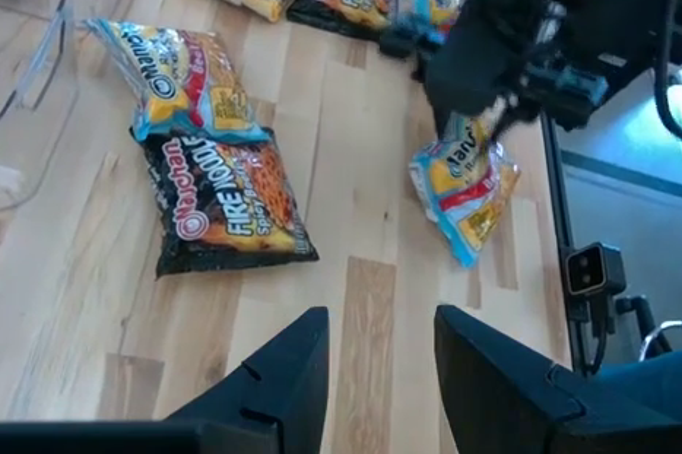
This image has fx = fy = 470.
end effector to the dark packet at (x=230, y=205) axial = 245 mm.
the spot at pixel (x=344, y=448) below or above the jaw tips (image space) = Below.
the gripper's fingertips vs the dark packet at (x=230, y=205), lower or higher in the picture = Lower.
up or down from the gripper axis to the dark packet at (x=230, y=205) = Down.
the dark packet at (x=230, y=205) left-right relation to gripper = Left.
